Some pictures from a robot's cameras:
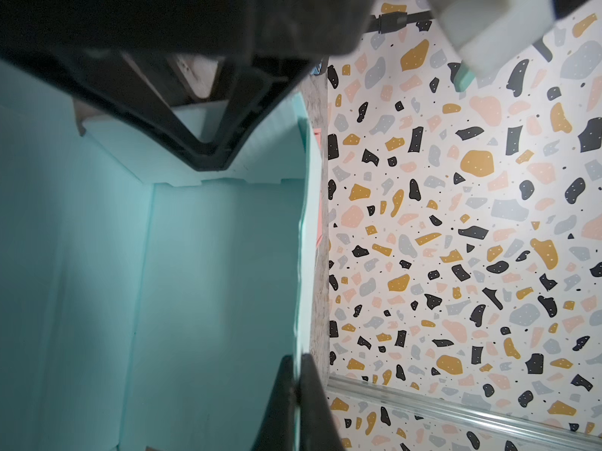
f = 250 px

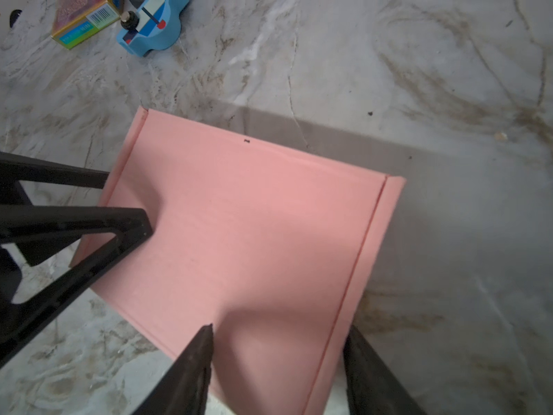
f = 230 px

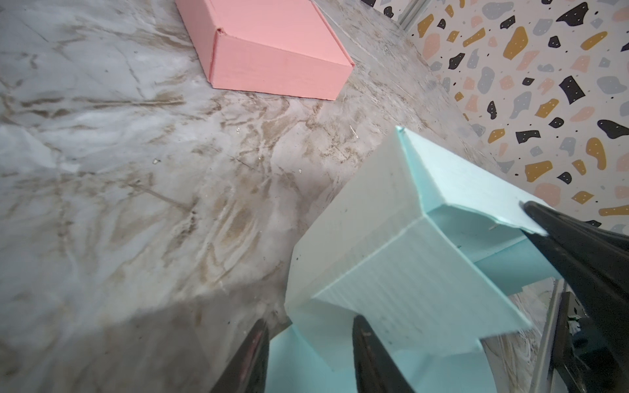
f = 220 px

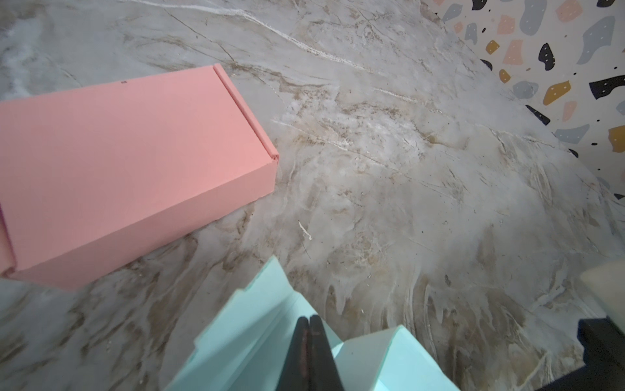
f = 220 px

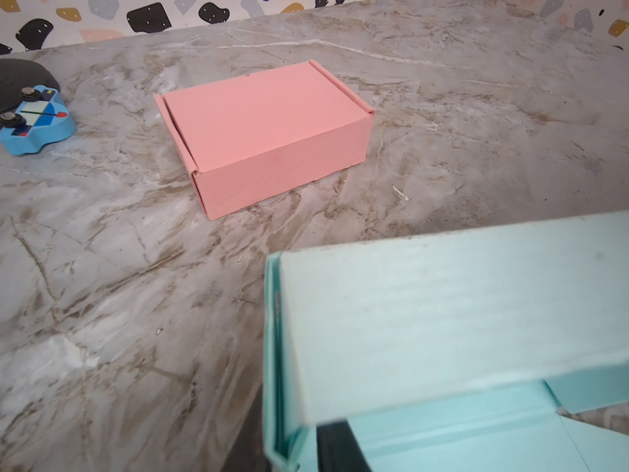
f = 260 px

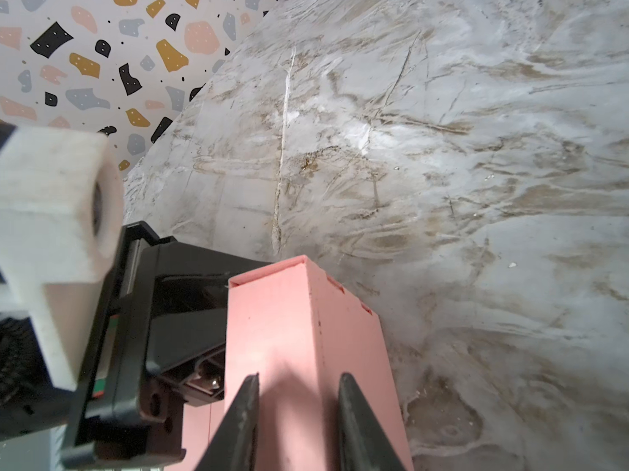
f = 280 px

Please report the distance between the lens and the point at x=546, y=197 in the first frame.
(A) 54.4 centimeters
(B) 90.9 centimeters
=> A
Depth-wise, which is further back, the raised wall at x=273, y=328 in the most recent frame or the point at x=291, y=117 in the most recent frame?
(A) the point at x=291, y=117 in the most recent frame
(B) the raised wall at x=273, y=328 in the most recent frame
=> A
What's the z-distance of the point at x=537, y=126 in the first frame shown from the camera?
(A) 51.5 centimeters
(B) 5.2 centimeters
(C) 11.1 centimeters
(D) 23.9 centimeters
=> A
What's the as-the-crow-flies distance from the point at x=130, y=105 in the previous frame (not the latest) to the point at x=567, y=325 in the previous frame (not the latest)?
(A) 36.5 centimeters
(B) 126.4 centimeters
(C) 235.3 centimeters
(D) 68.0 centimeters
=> A
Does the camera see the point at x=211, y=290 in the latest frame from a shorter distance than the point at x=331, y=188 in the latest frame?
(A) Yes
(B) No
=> A
